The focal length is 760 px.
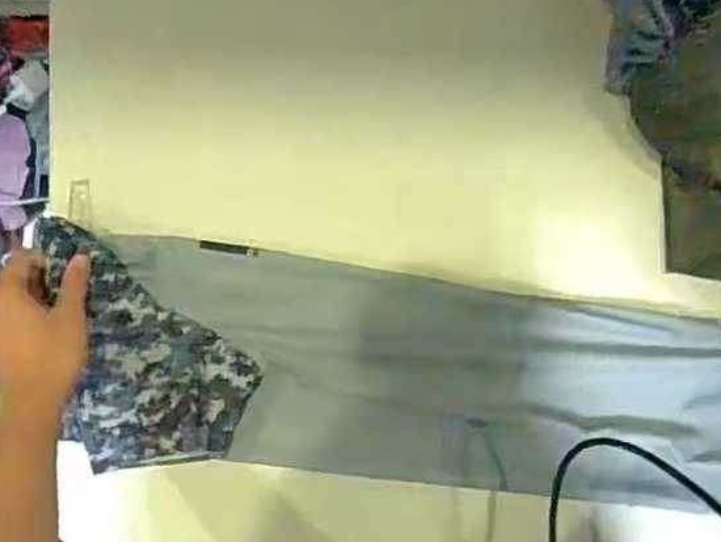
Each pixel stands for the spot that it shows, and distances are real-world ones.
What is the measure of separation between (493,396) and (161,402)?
0.285m

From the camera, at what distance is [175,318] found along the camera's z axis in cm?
62.7

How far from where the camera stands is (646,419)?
2.123 feet

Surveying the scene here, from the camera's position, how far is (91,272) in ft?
2.015

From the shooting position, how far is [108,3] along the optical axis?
69.9cm

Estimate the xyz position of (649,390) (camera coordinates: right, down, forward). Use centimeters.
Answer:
(23.6, 10.3, 65.0)

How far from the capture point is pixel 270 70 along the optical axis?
2.522 feet

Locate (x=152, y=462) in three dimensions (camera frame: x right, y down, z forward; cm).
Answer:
(-18.6, 17.2, 65.2)

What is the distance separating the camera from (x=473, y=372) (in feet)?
2.156

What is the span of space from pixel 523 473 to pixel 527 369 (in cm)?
8.9

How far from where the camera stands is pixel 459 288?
65.3 centimetres

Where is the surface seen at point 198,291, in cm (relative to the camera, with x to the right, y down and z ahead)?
(-14.1, 2.0, 64.3)

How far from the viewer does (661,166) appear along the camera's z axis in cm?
65.7

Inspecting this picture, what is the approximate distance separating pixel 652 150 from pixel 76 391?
1.704 feet

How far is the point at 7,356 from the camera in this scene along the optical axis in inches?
21.31
